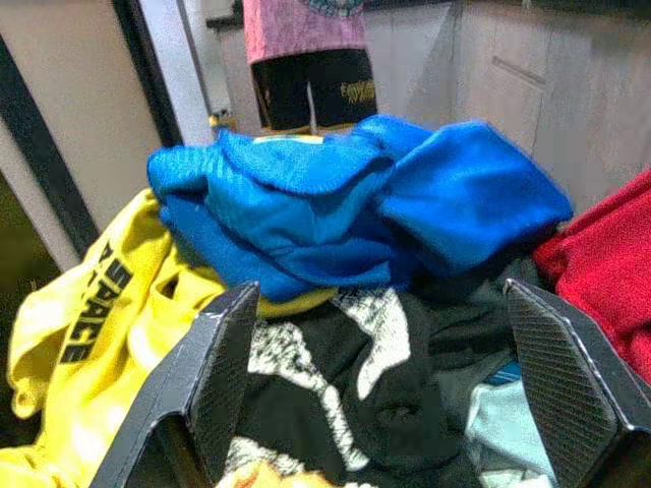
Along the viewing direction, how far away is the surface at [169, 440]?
It's roughly 2.6 inches from the lens.

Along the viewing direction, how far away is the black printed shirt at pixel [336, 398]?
It's roughly 8.5 inches from the lens.

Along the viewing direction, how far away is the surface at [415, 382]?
It's roughly 8.5 inches from the lens.

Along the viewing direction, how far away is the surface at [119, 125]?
It's roughly 34.8 inches from the lens.

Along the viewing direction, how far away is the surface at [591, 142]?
It's roughly 36.1 inches from the lens.

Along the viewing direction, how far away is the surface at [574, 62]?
It's roughly 37.3 inches from the lens.

